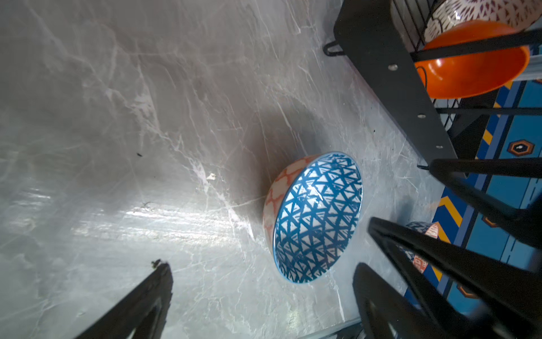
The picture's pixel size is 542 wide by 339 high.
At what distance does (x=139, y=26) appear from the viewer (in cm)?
11.9

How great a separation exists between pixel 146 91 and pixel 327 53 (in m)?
0.18

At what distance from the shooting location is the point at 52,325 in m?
0.13

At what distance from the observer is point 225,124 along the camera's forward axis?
16.2cm

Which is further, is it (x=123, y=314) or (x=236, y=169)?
(x=236, y=169)

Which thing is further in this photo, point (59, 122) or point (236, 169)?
point (236, 169)

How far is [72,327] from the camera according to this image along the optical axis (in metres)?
0.13

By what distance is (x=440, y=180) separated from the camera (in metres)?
0.17

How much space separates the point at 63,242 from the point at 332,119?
10.26 inches

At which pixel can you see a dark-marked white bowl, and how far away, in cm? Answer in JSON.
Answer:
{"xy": [480, 10], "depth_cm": 25.1}

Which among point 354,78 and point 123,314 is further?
point 354,78

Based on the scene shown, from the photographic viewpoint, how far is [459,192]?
16.2 cm

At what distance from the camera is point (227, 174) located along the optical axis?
0.567 feet

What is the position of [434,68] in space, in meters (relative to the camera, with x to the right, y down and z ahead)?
(0.242, -0.130, 0.270)

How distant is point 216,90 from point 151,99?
4.7cm

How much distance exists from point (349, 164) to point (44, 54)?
0.22 meters

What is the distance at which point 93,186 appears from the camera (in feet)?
0.40

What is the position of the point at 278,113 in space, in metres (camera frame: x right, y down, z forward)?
(0.014, -0.049, 0.189)
